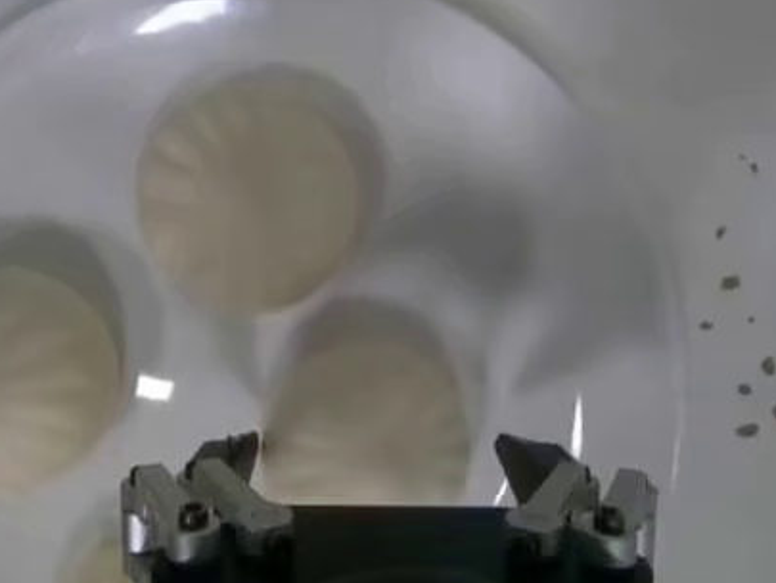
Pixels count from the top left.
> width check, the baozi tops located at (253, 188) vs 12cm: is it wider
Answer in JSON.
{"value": false}
